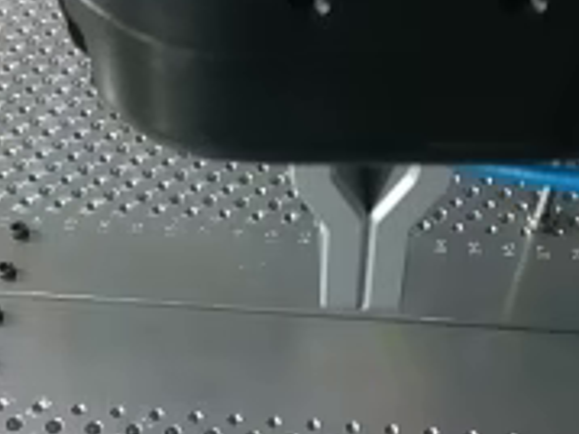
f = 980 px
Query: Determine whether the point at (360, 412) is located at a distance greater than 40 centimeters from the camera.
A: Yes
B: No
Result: A
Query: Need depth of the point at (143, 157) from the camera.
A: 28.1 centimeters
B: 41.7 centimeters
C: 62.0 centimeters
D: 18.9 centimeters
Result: C
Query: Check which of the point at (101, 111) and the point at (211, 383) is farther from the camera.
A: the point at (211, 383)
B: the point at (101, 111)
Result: B
